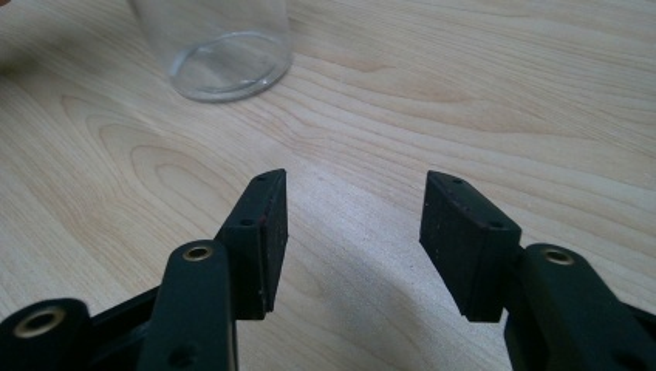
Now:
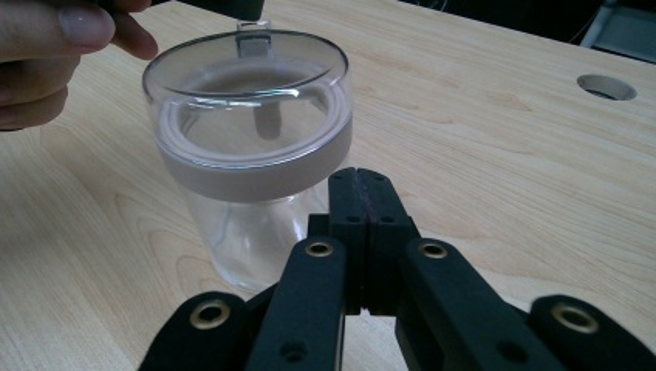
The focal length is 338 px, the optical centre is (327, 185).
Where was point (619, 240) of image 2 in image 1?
[625, 89]
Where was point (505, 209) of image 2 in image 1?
[495, 71]
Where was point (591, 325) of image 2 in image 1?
on the gripper
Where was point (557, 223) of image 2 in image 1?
[554, 79]
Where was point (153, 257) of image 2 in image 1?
[105, 150]
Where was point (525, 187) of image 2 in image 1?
[518, 49]
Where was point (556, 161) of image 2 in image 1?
[554, 20]
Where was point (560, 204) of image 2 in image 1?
[558, 61]
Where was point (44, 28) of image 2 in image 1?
out of view
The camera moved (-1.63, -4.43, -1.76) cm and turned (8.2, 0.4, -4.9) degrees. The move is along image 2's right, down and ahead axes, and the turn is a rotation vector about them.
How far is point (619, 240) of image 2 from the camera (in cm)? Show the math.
In image 1: (625, 89)
Lens distortion: small
Corrected for the turn = (625, 89) rotated by (-8.2, -0.4, 4.9) degrees = (619, 165)
Shift in y = 165 - 240 = -75 px
Pixels from centre = 165 - 185 = -20 px
Depth = (focal length * move down - pixels from centre * move ahead) / shift = (338 * (-4.43) - (-20) * (-1.76)) / (-75) = (-1497.34 - 35.2) / (-75) = -1532.54 / (-75) = 20.4 cm
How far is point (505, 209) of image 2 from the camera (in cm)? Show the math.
In image 1: (495, 71)
Lens distortion: small
Corrected for the turn = (495, 71) rotated by (-8.2, -0.4, 4.9) degrees = (493, 137)
Shift in y = 137 - 209 = -72 px
Pixels from centre = 137 - 185 = -48 px
Depth = (focal length * move down - pixels from centre * move ahead) / shift = (338 * (-4.43) - (-48) * (-1.76)) / (-72) = (-1497.34 - 84.48) / (-72) = -1581.82 / (-72) = 22.0 cm
